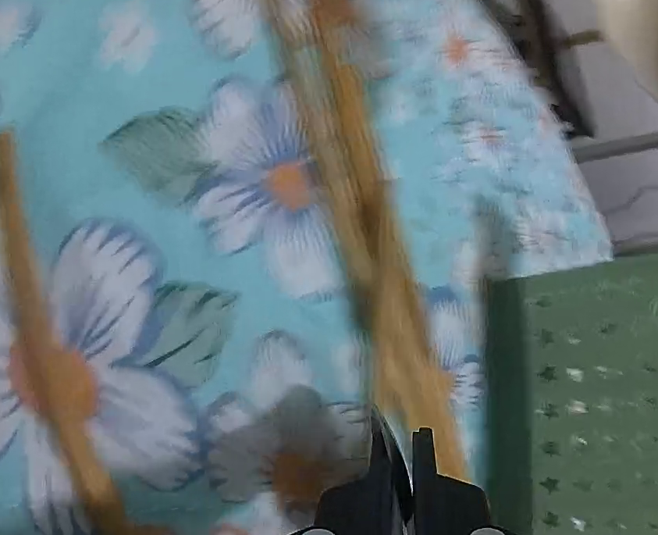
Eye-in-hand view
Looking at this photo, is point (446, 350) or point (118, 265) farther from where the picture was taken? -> Point (446, 350) is the more distant one.
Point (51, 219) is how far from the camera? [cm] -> Somewhere near 8.2 centimetres.
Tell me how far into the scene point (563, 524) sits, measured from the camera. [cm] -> About 18.5 centimetres from the camera.
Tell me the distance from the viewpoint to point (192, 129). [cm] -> Around 11.2 centimetres.
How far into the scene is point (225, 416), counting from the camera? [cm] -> Maybe 10.6 centimetres.
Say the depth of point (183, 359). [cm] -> 10.1 centimetres or so.
